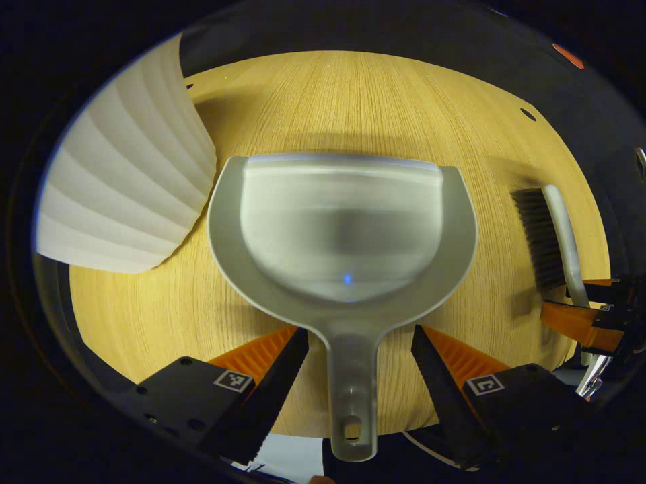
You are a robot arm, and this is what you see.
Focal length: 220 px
Q1. Is the pale wooden desktop near [371, 94] nearer to the camera than the surface at [505, 296], or the other way round?
A1. surface at [505, 296]

Q2. Does the surface at [180, 313] appear deeper in the image than the surface at [461, 117]? (yes/no)
A2. no

Q3. What's the range from the camera to the surface at [446, 369]? [inches] Leave out the unit.
A3. 2.7

Q4. Tell me the distance from the camera to the surface at [237, 371]. [inches] Leave out the unit.
A4. 2.9

Q5. Please report the distance between the lens and the surface at [459, 348]. [inches] Leave out the unit.
A5. 3.2

Q6. Say how far the pale wooden desktop near [371, 94] is from the surface at [237, 371]. [inches] Leave out the unit.
A6. 12.5

Q7. In the actual world, the surface at [459, 348] is how far from the surface at [505, 296]? [inches] Leave out the unit.
A7. 4.4

Q8. How far into the scene is the surface at [517, 263], counting from the camera? [inches] Leave out the unit.
A8. 5.6

